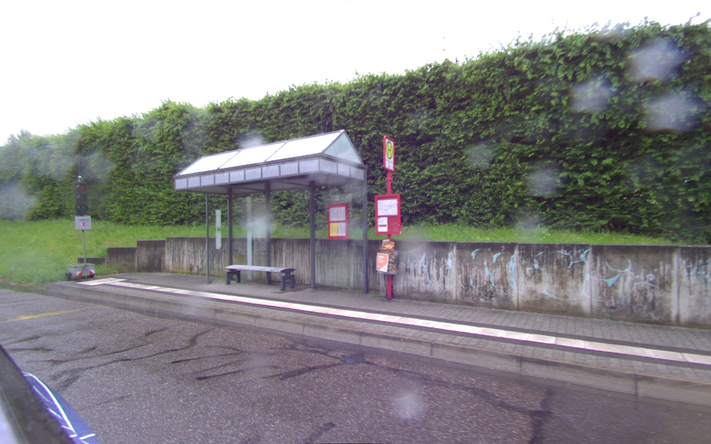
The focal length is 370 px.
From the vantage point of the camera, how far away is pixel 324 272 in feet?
27.9

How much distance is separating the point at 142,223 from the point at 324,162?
37.2 feet

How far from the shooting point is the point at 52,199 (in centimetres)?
1827

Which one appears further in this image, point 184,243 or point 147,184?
point 147,184

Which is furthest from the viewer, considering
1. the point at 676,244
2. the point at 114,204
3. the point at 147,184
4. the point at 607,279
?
the point at 114,204

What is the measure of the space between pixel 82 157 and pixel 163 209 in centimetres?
563

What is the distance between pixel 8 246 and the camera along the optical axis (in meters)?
15.8

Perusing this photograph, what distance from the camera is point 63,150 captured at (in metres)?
16.8

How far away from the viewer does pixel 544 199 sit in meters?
7.90

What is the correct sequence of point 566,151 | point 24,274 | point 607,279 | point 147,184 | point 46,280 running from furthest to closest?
point 147,184 → point 24,274 → point 46,280 → point 566,151 → point 607,279

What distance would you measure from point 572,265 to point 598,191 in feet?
8.32

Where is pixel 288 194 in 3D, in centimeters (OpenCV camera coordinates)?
(-186, -77, 1116)

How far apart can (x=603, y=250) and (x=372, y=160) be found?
5706mm

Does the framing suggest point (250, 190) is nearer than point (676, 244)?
No

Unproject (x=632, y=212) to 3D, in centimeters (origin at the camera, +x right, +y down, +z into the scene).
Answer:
(537, -16, 702)

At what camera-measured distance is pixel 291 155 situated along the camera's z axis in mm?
6774

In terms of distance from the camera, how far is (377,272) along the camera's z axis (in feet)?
22.5

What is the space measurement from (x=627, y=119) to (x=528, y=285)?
142 inches

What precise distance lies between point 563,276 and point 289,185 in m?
5.93

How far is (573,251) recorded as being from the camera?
18.3ft

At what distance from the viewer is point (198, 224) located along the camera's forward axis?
13443mm

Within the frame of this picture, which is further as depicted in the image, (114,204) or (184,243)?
(114,204)

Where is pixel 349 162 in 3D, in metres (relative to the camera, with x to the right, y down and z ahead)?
(-0.02, -1.09, 7.17)
